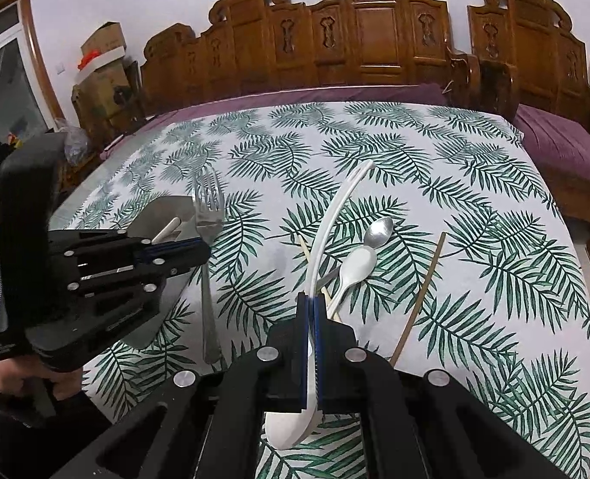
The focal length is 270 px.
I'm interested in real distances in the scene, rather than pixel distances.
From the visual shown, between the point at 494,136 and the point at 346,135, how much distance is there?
0.327m

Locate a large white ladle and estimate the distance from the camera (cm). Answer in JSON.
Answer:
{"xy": [322, 236], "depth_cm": 13.0}

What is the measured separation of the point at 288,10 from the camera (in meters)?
0.998

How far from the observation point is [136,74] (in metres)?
1.576

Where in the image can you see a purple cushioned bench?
(570, 153)

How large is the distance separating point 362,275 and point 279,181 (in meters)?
0.230

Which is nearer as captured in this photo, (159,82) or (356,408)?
(356,408)

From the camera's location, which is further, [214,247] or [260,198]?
[260,198]

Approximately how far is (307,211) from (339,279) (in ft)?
0.390

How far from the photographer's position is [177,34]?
1263 mm

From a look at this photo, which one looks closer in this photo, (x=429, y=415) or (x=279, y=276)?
(x=429, y=415)

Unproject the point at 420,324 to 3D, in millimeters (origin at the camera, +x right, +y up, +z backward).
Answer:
(114, -79, -216)

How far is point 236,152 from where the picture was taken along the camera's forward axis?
535 millimetres

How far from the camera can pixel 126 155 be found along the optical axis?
2.597ft

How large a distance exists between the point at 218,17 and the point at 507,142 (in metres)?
1.625

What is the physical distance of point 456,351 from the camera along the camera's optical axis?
18.7 cm

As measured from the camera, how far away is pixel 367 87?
103.9cm

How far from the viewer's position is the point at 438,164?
0.370 metres

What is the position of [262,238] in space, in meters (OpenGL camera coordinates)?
(-0.042, 0.001, -0.337)
